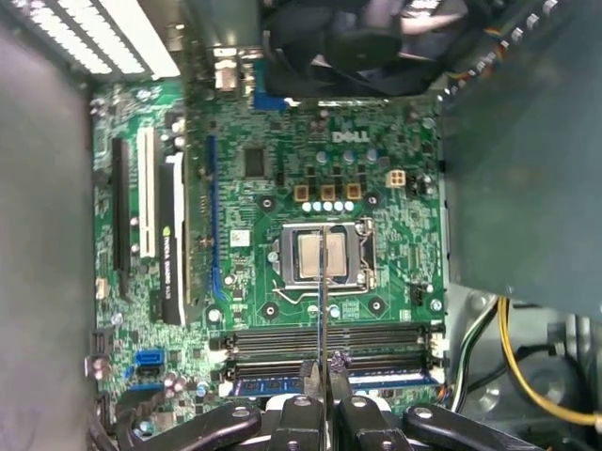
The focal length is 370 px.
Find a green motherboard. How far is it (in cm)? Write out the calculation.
Position in the image: (218, 190)
Opposite edges: (96, 252), (442, 257)
Apparent size = √((442 - 96)² + (257 - 252)²) = 346 px
Real size ≈ 24.4 cm
Distance = focal length × real size / apparent size = 370 × 24.4 / 346 = 26.1 cm
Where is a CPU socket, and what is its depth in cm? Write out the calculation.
Position in the image: (350, 240)
Opposite edges: (278, 257), (374, 252)
Apparent size = √((374 - 278)² + (257 - 252)²) = 96 px
Real size ≈ 6.8 cm
Distance = focal length × real size / apparent size = 370 × 6.8 / 96 = 26.2 cm
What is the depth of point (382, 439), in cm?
8.7
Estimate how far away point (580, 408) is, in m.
0.278
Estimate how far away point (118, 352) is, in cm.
25.4
